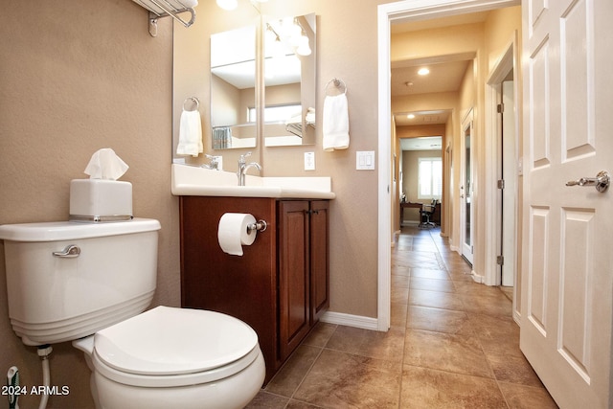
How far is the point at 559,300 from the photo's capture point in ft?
3.56

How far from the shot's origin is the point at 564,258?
1062mm

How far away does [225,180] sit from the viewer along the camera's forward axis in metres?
1.65

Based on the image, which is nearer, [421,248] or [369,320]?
[369,320]

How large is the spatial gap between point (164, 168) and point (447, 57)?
3152 millimetres

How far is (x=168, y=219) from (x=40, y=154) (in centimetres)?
52

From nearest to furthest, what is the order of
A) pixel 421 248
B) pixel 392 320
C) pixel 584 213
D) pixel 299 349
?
pixel 584 213
pixel 299 349
pixel 392 320
pixel 421 248

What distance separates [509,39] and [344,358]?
8.26ft

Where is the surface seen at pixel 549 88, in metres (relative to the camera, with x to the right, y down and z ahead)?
(1.00, -0.48, 1.17)

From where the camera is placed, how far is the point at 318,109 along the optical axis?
1.89 m

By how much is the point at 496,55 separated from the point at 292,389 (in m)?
2.94

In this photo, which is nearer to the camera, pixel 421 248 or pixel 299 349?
pixel 299 349

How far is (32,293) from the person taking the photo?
0.74 meters

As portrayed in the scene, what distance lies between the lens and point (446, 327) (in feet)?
5.91

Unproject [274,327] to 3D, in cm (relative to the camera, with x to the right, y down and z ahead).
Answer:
(-13, 51, 117)

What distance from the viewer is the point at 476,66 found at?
300 cm

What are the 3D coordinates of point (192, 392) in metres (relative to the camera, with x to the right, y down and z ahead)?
(-0.25, 0.42, 0.62)

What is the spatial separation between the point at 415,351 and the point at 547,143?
1.19 m

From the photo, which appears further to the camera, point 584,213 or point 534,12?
point 534,12

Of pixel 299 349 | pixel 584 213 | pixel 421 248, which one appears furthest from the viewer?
pixel 421 248

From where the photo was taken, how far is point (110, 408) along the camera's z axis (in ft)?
2.10

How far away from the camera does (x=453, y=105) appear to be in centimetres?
478

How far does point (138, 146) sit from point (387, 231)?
1400 mm
